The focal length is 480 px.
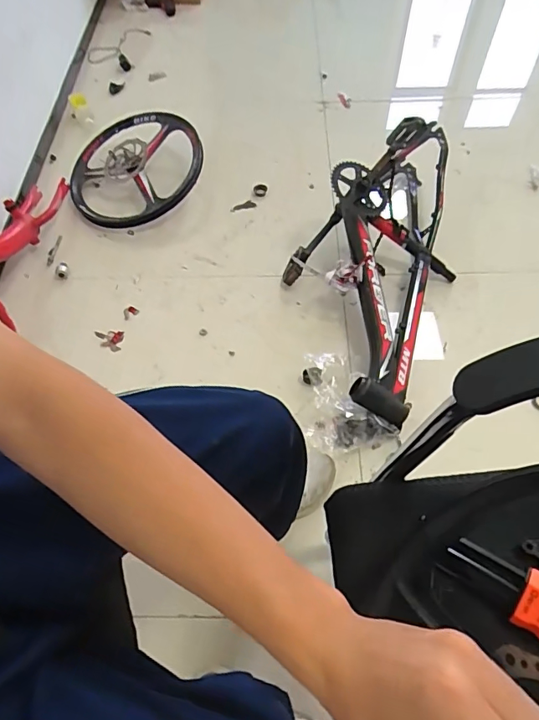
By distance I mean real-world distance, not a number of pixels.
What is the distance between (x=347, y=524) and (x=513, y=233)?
1241 mm

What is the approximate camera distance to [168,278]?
126.9 cm

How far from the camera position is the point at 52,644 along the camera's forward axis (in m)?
0.39

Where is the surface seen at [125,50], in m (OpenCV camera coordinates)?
(-0.561, -1.201, 1.846)

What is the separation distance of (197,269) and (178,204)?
25.3cm

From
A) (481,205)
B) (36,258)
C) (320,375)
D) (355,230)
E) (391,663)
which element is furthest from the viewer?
(481,205)

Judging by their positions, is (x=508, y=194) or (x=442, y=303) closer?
(x=442, y=303)

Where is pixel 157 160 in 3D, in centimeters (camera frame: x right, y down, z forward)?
(-39.8, -70.9, 169.0)

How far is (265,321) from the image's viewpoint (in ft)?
3.87

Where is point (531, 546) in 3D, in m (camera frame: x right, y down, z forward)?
(0.265, 0.189, 0.485)

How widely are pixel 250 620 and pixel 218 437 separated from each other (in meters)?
0.20

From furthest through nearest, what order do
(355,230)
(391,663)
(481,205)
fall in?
(481,205) → (355,230) → (391,663)

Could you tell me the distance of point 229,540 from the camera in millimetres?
282

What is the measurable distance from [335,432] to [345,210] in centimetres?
56.0

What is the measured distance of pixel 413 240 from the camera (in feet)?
4.11

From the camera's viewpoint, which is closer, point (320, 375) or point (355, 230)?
point (320, 375)

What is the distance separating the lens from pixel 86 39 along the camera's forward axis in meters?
1.79

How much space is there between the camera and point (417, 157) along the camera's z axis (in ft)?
4.67

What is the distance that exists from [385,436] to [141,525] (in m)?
0.80

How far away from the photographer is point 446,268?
49.04 inches

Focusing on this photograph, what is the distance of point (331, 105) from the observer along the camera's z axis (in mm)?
1773

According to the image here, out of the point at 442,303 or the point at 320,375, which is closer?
the point at 320,375

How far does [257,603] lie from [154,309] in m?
1.04
